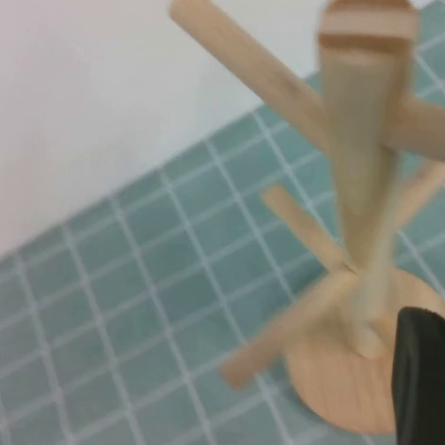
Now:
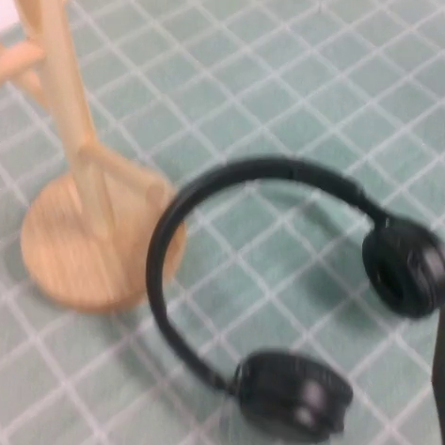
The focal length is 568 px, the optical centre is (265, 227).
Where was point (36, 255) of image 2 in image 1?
[297, 362]
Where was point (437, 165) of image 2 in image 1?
out of view
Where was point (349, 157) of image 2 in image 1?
out of view
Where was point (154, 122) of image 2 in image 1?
[426, 206]
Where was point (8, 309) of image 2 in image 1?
[268, 410]
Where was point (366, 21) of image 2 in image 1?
out of view
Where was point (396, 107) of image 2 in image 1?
out of view
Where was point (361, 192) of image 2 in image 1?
out of view
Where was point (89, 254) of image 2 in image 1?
[350, 371]
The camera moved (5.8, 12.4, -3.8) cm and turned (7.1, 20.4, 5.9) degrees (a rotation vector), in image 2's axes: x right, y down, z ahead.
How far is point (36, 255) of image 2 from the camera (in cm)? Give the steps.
Match in image 1: (297, 362)
Lens distortion: small
With the camera's turn undone = (297, 362) rotated by (-7.1, -20.4, -5.9) degrees = (106, 454)
Disparity in y = 454 − 255 = 199 px
Pixels from centre = 454 − 227 = 227 px
Depth = (focal length × move down − pixels from centre × move ahead) / disparity = (568 × 12.4 − 227 × (-3.8)) / 199 = (7043.2 − (-862.6)) / 199 = 7905.8 / 199 = 39.7 cm
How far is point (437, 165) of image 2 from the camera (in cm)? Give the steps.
Match in image 1: out of view, so can't triangulate
Estimated depth ≈ 47.7 cm
